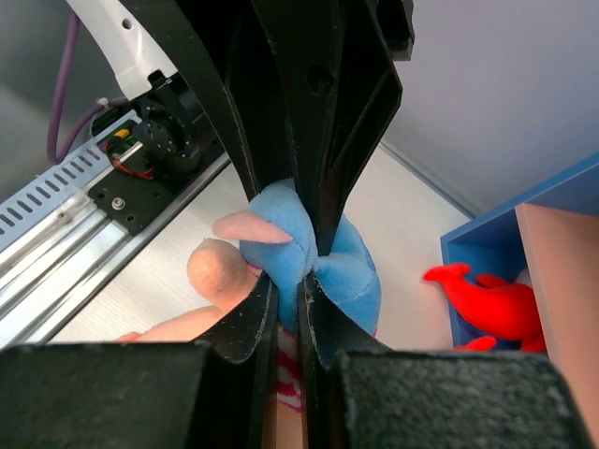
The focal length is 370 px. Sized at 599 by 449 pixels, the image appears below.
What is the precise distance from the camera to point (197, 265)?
0.443 feet

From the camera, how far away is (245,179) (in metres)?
0.143

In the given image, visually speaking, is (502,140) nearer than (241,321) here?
No

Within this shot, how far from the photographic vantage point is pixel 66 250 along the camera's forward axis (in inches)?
14.60

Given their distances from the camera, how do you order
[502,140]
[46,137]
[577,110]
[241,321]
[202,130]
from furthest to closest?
[502,140], [577,110], [46,137], [202,130], [241,321]

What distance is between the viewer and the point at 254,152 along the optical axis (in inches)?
5.34

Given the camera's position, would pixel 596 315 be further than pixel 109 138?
No

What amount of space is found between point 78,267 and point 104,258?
0.025m

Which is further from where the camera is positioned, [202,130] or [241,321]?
[202,130]

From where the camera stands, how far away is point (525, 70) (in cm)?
44.1

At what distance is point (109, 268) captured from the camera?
0.376 meters

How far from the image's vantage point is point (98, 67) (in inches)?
18.09

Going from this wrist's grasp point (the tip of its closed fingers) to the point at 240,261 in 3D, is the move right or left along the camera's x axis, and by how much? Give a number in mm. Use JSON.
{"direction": "left", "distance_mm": 19}

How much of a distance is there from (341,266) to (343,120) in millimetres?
57

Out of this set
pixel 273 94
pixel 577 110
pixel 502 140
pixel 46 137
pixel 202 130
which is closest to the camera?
pixel 273 94

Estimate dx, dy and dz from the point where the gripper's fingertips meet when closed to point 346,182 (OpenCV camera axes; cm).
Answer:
(2.4, -3.9, 0.8)

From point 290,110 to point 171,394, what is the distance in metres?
0.100

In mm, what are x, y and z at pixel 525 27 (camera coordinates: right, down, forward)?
(256, -226, 410)

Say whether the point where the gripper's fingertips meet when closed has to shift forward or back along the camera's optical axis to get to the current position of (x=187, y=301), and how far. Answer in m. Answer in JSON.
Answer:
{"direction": "forward", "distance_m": 0.239}

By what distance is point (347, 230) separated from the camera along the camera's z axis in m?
0.168

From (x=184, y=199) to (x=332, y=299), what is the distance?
326 mm

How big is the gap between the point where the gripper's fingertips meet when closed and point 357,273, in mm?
28

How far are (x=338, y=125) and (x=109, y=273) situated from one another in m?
0.329

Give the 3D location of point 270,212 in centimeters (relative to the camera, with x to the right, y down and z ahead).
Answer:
(-1.0, -0.5, 12.9)

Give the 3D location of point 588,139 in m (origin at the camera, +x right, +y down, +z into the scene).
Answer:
(0.364, -0.110, 0.456)

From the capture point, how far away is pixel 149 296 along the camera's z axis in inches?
14.89

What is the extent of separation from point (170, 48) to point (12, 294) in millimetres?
346
